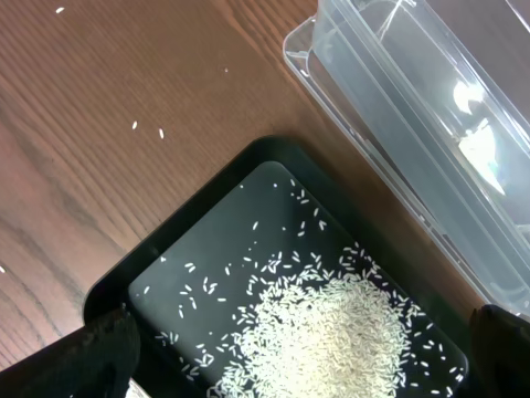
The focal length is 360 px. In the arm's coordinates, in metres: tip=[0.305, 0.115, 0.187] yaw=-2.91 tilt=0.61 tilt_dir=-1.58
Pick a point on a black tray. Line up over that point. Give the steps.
Black tray: pixel (160, 379)
Spot straight below the gripper: (260, 274)
Offset right in the picture ~ -0.071 m
Offset up in the picture ~ -0.077 m
Picture right, in the arm's axes = (cos(yaw), sin(yaw)) = (cos(-2.91), sin(-2.91)) = (-0.973, -0.230)
Picture up, in the arm's axes = (-sin(yaw), cos(yaw)) = (0.230, -0.973)
Move = offset right * picture right + offset up * picture up = -0.071 * (-0.973, -0.230) + (-0.077) * (0.230, -0.973) = (0.051, 0.091) m
Target = tip + move = (0.305, 0.115) + (0.051, 0.091) = (0.356, 0.206) m
Distance to move = sqrt(0.051**2 + 0.091**2) = 0.104 m
Lined up before the move (within 0.02 m)? 0.104 >= 0.02, so no
